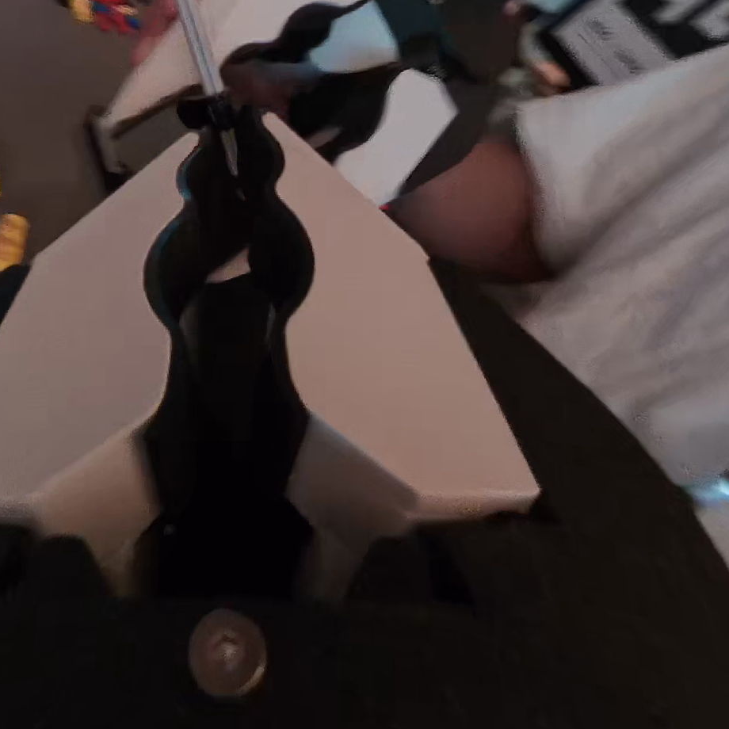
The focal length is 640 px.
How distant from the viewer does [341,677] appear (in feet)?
0.184

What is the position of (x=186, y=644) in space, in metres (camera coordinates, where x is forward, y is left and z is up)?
(0.055, 0.015, -0.021)

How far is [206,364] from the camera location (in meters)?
0.227

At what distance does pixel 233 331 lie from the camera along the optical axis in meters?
0.240

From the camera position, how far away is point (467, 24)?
0.659 ft

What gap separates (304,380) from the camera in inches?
3.14

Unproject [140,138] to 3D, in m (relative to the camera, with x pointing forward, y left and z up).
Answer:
(0.284, 0.111, 0.110)

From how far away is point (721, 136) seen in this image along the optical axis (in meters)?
0.365

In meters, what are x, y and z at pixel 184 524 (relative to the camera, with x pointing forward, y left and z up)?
(0.192, 0.054, -0.044)

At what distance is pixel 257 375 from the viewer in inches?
9.15

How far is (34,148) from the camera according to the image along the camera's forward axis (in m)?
0.225

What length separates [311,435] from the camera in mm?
75
